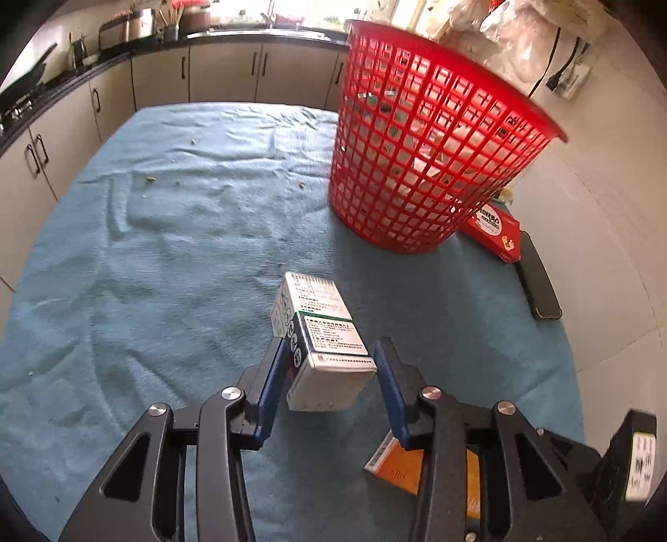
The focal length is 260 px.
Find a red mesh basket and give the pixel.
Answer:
(421,138)

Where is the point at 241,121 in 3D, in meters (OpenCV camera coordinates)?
(-0.137, -0.236, 0.317)

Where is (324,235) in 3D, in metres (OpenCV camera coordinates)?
(-0.007, -0.039, 0.231)

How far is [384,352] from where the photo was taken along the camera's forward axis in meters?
0.104

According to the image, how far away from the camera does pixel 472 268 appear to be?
26.4 cm

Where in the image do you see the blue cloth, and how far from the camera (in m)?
(167, 250), 0.181 m

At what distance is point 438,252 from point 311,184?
157 millimetres

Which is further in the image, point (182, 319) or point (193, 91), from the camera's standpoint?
point (193, 91)

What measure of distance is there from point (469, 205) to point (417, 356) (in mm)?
127

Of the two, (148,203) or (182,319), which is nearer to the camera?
(182,319)

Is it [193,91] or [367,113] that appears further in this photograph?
[193,91]

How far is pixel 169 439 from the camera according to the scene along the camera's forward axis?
55 millimetres

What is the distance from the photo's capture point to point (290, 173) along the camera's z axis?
0.884 feet

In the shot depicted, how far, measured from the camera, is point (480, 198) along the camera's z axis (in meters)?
0.171

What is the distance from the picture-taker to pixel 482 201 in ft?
0.593

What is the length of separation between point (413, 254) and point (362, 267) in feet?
0.208

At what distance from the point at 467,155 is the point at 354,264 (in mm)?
129

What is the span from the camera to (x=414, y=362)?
18.5cm

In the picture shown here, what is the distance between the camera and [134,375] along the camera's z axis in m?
0.125
